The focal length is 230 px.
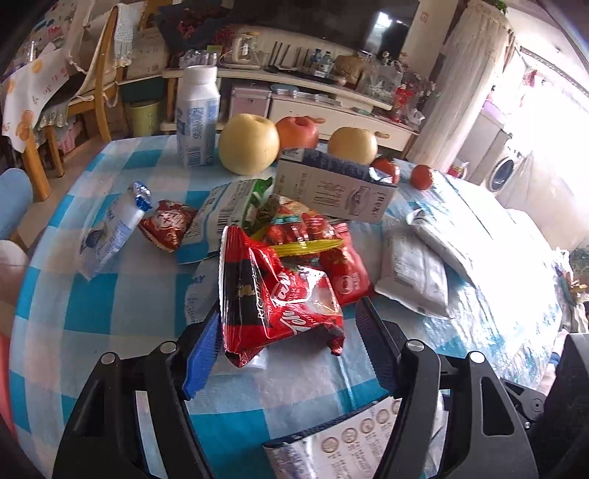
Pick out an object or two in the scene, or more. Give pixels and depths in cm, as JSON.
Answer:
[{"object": "white bottle", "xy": [197, 118], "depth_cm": 21.8}, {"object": "red snack wrapper", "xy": [280, 295], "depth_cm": 11.9}, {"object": "apple", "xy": [296, 131], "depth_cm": 28.4}]

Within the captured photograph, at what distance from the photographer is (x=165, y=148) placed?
28.9 centimetres

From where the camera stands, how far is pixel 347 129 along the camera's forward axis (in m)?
0.309

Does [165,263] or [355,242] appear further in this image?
[355,242]

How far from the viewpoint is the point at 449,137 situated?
52.23 inches

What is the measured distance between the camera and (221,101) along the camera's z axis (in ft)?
3.441

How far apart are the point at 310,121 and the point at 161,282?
0.284 metres

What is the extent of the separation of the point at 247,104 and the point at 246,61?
28.0cm

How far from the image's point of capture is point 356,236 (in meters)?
0.256

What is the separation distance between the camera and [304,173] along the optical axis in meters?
0.211

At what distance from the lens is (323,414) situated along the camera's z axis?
0.413 feet

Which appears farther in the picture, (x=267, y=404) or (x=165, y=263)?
(x=165, y=263)

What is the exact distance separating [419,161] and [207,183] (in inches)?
70.81

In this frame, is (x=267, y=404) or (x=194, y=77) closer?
(x=267, y=404)

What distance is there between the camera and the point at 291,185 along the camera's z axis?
0.221m

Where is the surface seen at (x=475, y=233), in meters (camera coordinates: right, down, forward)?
(0.372, -0.021, 0.361)

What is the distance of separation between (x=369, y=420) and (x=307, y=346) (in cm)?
7.4

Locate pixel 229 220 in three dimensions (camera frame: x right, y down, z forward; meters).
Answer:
(-0.050, -0.017, 0.168)
